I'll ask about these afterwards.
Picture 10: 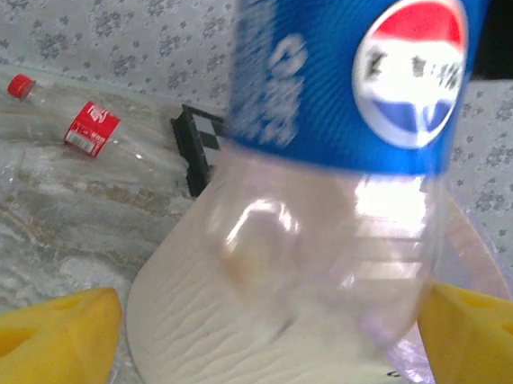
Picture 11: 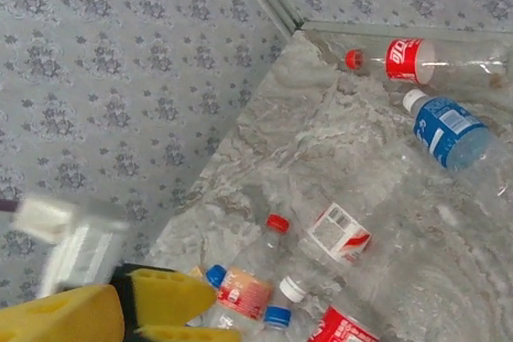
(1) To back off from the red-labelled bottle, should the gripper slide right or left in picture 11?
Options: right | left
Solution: left
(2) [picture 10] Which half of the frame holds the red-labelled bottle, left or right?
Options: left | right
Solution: left
